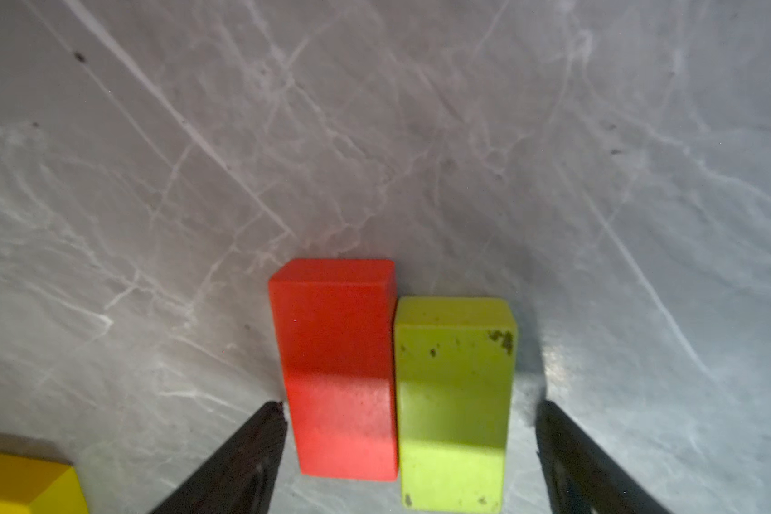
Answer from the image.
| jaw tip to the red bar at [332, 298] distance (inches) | 1.9 |
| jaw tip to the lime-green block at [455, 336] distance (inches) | 1.5 |
